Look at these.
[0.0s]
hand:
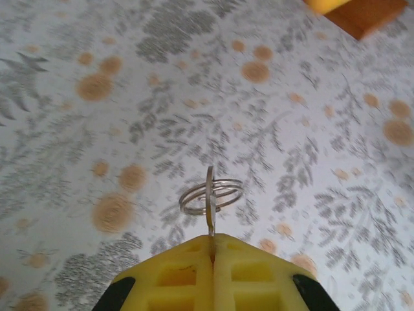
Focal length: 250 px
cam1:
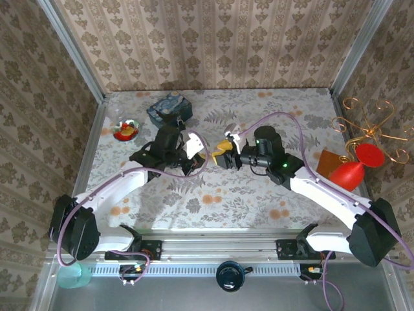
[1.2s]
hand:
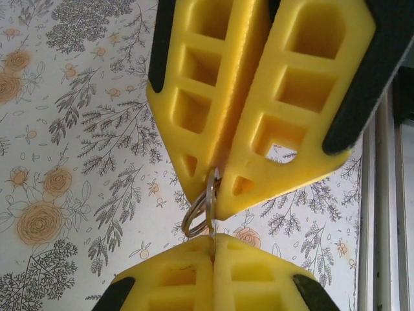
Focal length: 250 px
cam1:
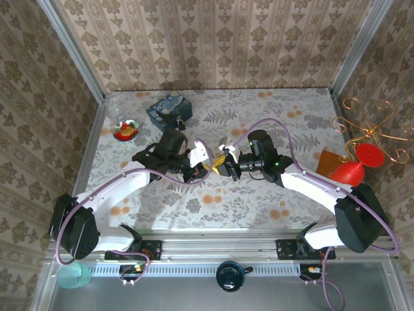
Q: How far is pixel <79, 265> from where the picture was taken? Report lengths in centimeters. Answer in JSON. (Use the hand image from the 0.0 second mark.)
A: {"answer_cm": 23.9}
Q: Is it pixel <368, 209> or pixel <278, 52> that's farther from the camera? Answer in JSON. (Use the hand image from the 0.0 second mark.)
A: {"answer": "pixel <278, 52>"}
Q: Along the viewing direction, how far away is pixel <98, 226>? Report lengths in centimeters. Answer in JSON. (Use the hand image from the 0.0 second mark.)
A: {"answer_cm": 25.5}
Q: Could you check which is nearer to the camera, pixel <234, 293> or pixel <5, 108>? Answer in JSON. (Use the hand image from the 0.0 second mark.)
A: {"answer": "pixel <234, 293>"}
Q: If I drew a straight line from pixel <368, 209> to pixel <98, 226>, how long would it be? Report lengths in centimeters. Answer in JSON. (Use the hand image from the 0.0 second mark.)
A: {"answer_cm": 28.8}
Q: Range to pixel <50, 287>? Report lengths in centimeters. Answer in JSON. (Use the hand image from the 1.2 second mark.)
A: {"answer_cm": 21.8}
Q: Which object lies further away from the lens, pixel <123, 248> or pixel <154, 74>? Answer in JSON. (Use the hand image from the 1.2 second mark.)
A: {"answer": "pixel <123, 248>"}
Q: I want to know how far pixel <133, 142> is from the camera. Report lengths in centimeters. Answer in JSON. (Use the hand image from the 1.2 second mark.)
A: {"answer_cm": 28.0}
